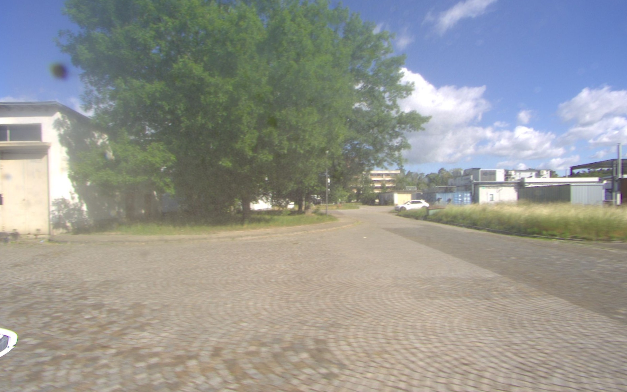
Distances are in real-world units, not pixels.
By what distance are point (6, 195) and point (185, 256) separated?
1166 cm

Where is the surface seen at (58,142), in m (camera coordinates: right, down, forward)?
(-11.43, -2.28, 14.77)

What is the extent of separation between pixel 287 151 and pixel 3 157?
12.8 metres

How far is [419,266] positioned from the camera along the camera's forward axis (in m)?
7.77

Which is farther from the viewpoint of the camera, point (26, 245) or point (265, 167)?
point (265, 167)

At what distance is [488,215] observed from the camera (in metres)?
20.2

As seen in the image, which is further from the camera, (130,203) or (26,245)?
(130,203)

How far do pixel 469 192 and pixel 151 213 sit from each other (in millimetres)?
40333

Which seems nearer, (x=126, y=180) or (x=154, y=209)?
(x=126, y=180)

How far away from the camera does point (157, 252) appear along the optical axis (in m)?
10.2

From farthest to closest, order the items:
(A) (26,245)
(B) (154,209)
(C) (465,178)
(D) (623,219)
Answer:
(C) (465,178) → (B) (154,209) → (D) (623,219) → (A) (26,245)

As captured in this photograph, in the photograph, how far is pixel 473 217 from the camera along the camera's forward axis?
21.9m

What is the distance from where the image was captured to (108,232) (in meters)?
14.6

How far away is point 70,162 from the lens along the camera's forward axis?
1529cm

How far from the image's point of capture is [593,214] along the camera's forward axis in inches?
576

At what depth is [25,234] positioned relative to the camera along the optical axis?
14737mm

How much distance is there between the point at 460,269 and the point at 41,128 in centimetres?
1795

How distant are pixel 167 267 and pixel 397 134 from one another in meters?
24.5

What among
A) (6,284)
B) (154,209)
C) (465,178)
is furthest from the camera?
(465,178)

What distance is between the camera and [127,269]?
7536mm

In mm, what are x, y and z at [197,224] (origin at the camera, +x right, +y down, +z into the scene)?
(-6098, 1455, 17308)

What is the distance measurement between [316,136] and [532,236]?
10686 millimetres

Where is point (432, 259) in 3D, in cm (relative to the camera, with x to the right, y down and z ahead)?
(315, 162, 879)
